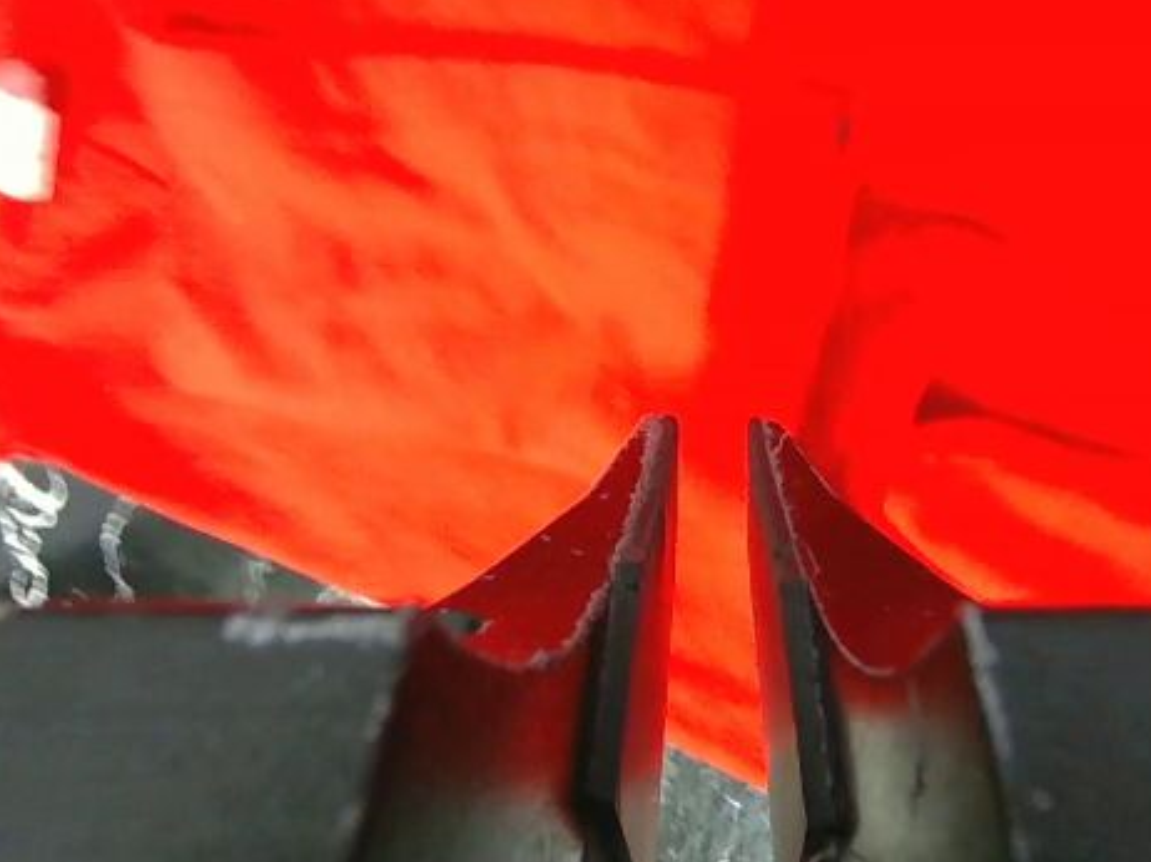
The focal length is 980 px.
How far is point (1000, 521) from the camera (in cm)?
18.9
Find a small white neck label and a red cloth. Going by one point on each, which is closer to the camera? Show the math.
Small white neck label: at (8, 123), depth ≈ 22.5 cm
Red cloth: at (487, 53), depth ≈ 18.6 cm
Comparison: 18.6 < 22.5
Answer: red cloth
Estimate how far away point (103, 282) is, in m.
0.24
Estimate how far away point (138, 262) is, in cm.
23.8
